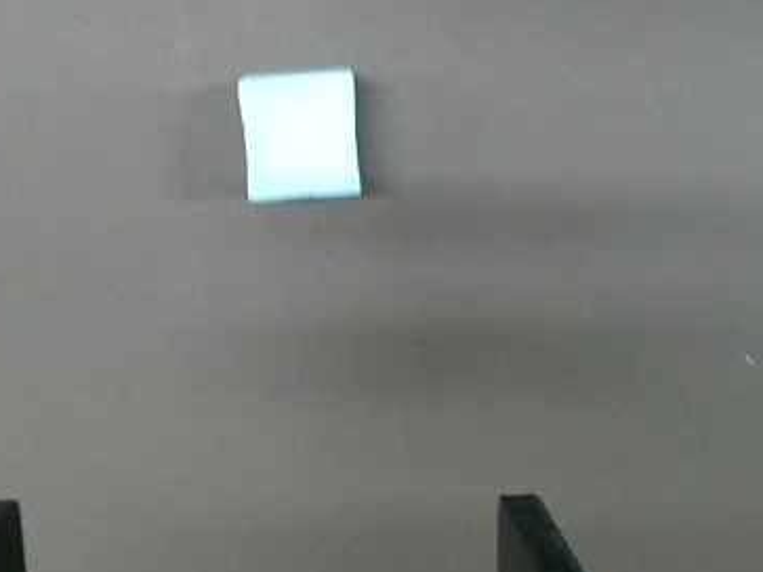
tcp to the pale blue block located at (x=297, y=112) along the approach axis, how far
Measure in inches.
approx. 9.9 in
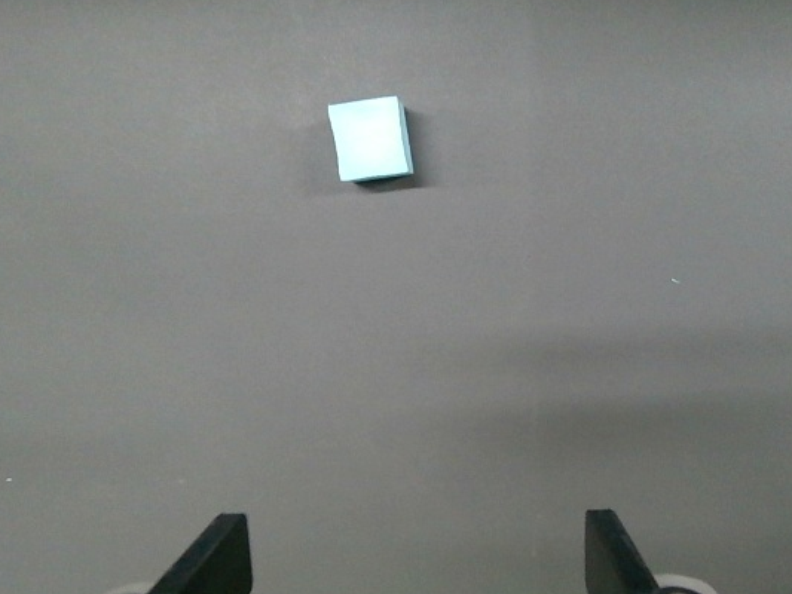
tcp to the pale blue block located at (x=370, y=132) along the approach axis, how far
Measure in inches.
approx. 12.9 in
